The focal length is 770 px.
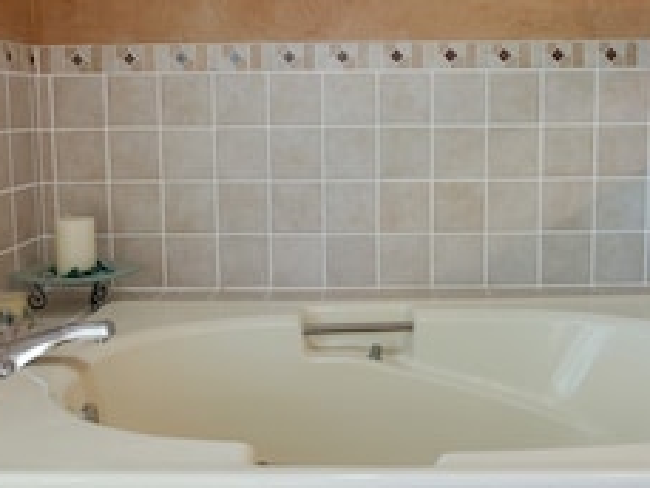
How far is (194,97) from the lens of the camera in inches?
70.8

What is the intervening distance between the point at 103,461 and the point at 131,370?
562mm

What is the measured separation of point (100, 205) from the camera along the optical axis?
186 centimetres

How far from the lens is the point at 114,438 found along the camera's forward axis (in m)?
1.05

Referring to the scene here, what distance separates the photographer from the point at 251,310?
1727 mm

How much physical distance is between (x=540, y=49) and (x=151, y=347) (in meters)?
1.08

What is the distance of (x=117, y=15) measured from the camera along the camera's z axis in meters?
1.80

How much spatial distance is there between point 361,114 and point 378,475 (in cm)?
103

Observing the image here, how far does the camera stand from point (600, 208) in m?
1.79

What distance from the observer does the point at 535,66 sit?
1.74 m

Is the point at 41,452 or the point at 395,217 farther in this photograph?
the point at 395,217

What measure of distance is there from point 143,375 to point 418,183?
741 millimetres

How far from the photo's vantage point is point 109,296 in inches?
73.0

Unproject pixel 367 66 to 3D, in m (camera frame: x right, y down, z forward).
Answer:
(0.10, -0.41, 1.76)

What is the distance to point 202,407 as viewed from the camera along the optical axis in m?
1.64

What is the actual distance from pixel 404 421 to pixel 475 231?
1.54ft

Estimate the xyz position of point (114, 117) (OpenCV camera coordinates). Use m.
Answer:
(-0.49, -0.30, 1.83)

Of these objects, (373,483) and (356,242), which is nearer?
(373,483)

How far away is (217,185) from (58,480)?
99 centimetres

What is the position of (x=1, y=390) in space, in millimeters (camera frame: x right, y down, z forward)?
(-494, 220, 1237)
